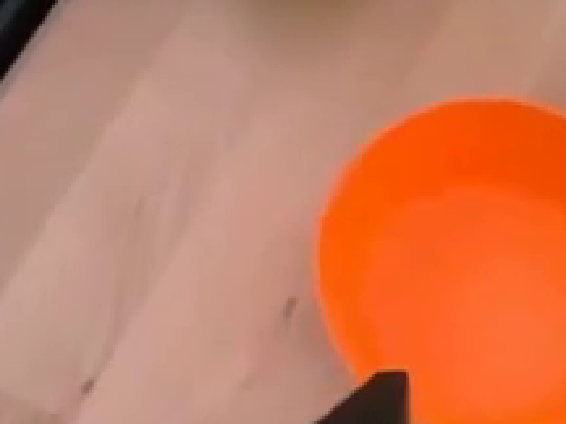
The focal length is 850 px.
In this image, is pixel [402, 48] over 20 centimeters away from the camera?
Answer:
Yes
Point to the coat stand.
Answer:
No coat stand visible
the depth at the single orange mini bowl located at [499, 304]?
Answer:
30.4 centimeters
